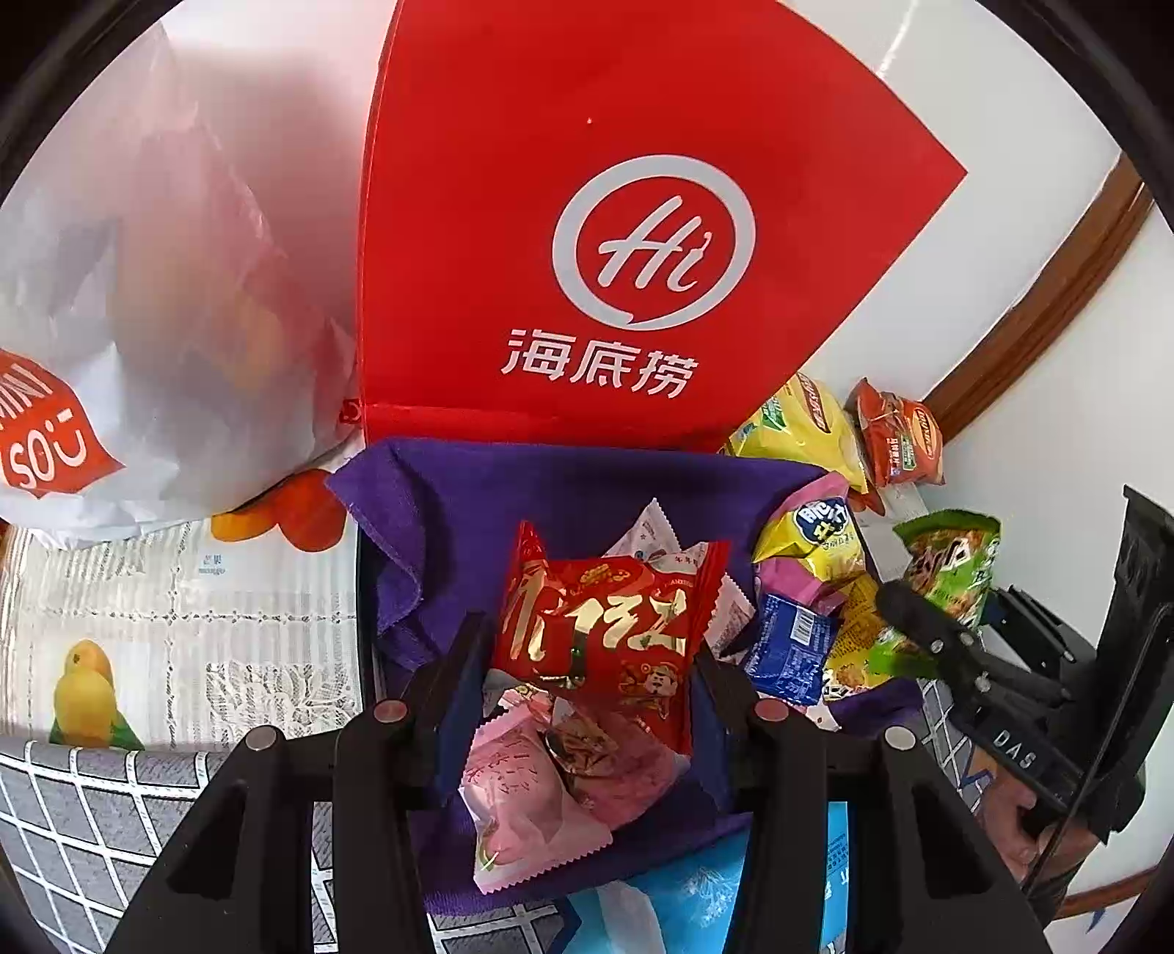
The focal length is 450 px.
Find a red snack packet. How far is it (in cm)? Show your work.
Pixel: (605, 630)
Edge pixels: (504, 608), (698, 646)
Size in pixels = sqrt((698 - 504)^2 + (646 - 608)^2) = 198 px
Real size ≈ 4.7 cm
Distance = focal length * real size / size in pixels = 450 * 4.7 / 198 = 10.7 cm
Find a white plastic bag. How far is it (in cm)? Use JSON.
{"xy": [218, 376], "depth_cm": 12.8}
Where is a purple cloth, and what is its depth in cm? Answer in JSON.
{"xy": [442, 508], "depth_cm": 22.7}
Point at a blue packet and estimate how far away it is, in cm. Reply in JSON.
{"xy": [784, 664], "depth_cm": 21.0}
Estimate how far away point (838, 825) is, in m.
0.131
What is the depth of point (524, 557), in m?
0.120
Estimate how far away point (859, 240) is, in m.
0.146
